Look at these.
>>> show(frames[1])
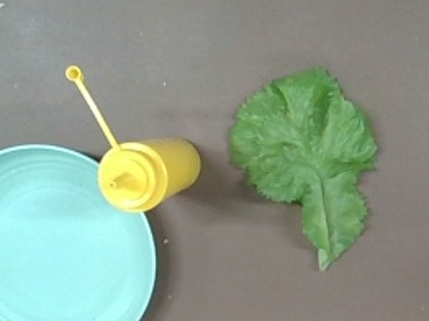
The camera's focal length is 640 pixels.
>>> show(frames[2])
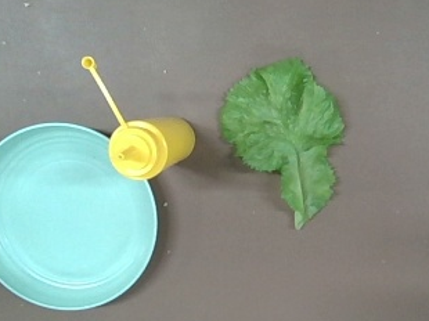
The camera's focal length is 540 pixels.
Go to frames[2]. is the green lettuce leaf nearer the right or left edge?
right

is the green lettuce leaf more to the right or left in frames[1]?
right

